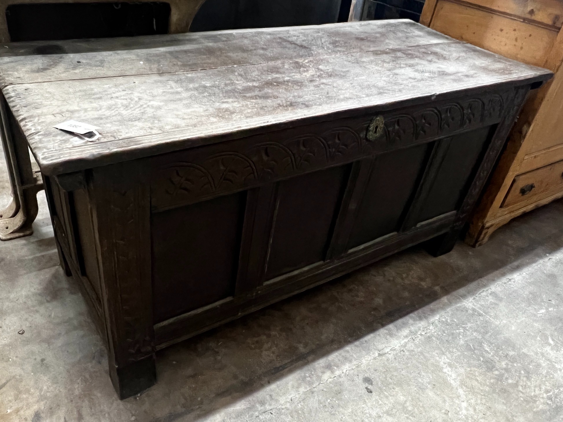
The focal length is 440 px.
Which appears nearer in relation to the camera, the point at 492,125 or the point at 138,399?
the point at 138,399

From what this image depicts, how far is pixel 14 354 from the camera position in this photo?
52.0 inches

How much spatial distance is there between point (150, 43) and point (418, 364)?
53.1 inches

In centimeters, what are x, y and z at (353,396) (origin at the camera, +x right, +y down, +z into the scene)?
(22, 57, 136)

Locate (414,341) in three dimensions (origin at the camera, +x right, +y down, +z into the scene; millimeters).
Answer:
(472, 461, 1569)

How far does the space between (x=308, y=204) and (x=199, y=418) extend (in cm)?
69

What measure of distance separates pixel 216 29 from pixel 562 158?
1781 mm

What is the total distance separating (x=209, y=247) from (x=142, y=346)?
33 centimetres

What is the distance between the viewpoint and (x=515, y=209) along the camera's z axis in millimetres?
2089

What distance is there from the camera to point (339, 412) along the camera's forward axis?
1304mm

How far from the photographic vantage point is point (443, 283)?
1.85m

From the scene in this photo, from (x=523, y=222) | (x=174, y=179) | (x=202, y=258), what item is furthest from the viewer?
(x=523, y=222)

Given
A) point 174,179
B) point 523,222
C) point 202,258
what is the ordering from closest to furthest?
point 174,179 → point 202,258 → point 523,222

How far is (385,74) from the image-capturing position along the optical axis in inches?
53.9

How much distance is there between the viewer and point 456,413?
1361 mm

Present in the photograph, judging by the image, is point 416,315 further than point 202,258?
Yes

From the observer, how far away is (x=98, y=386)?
128 centimetres

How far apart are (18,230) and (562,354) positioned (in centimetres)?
211

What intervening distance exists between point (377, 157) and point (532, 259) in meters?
1.15

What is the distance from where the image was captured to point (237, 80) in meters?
1.19

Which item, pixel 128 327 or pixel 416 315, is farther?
pixel 416 315

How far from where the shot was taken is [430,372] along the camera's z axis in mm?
1469

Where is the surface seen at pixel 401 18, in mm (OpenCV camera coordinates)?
(703, -1134, 2600)
